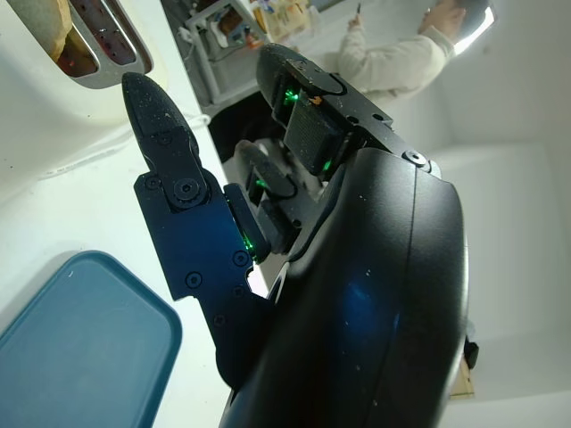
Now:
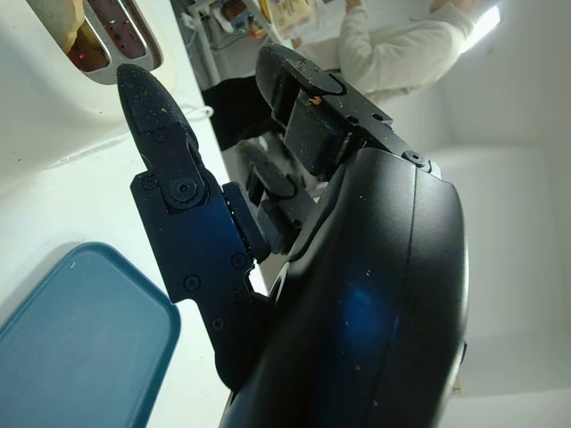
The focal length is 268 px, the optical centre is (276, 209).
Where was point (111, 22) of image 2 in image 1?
[101, 31]
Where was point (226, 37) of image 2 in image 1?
[223, 49]
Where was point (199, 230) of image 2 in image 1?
moved
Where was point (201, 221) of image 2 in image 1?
moved
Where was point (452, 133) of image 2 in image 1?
[452, 133]
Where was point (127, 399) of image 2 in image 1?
[128, 409]
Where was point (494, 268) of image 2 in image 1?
[502, 268]
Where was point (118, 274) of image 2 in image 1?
[117, 282]
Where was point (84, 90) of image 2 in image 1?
[72, 94]
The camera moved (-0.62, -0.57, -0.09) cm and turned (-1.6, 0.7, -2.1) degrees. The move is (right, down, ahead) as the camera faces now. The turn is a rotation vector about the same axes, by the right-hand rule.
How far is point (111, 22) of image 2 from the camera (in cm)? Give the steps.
Same point in image 1: (101, 31)
Lens distortion: small
Corrected for the turn = (101, 31) rotated by (1.6, -0.7, 2.1) degrees = (100, 12)
Parallax in x = 100 - 111 = -11 px
Pixels from centre = 100 - 276 = -176 px
Depth = (focal length * move right - pixels from centre * move ahead) / parallax = (268 * (-0.62) - (-176) * (-0.09)) / (-11) = (-166.16 - 15.84) / (-11) = -182 / (-11) = 16.5 cm
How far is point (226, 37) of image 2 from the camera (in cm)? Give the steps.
Same point in image 1: (223, 49)
Lens distortion: small
Corrected for the turn = (223, 49) rotated by (1.6, -0.7, 2.1) degrees = (225, 36)
Parallax in x = 225 - 226 = -1 px, too small to triangulate
Estimated depth ~ 226.7 cm
